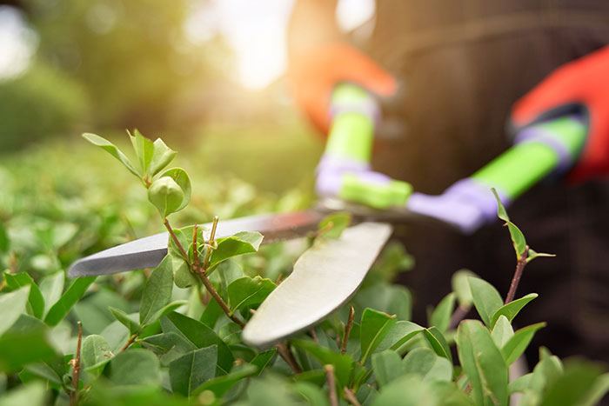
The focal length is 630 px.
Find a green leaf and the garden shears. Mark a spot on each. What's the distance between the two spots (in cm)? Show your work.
Green leaf: pixel (198, 336), depth ≈ 32.5 cm
Garden shears: pixel (368, 213), depth ≈ 52.9 cm
Gap across the image ≈ 12.4 cm
Depth gap = 52.9 - 32.5 = 20.4 cm
Distance = √(gap across the image² + depth gap²) = √(12.4² + 20.4²) = 23.9 cm
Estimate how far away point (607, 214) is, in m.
0.754
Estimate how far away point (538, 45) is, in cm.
77.8
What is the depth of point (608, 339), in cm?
71.9
